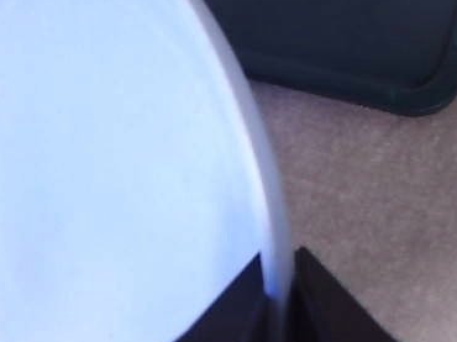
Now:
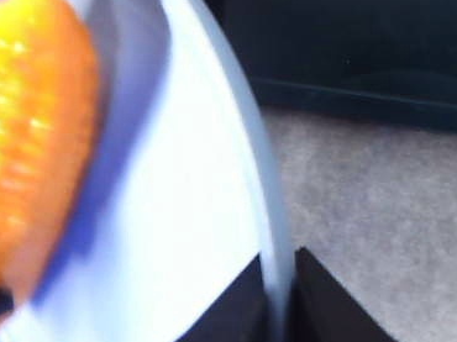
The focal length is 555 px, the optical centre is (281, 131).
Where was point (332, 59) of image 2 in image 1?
hidden
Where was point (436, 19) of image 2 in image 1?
[298, 7]
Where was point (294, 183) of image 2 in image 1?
hidden
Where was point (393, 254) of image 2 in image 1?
hidden
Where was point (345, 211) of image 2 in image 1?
hidden
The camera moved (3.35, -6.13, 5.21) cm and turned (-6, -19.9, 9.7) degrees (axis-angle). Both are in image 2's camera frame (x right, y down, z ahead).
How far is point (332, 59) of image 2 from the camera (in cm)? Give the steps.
In image 1: hidden, so can't triangulate
Depth by eye ≈ 24.2 cm
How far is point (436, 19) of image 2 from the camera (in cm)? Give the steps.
In image 1: (298, 7)
Lens distortion: small
With the camera's turn undone = (298, 7) rotated by (6, 19.9, -9.7) degrees = (475, -86)
Disparity in y = -86 − 19 = -105 px
Pixels from centre = -86 − 131 = -217 px
Depth = (focal length × move down − pixels from centre × move ahead) / disparity = (555 × (-6.13) − (-217) × 5.21) / (-105) = (-3402.15 − (-1130.57)) / (-105) = -2271.58 / (-105) = 21.6 cm
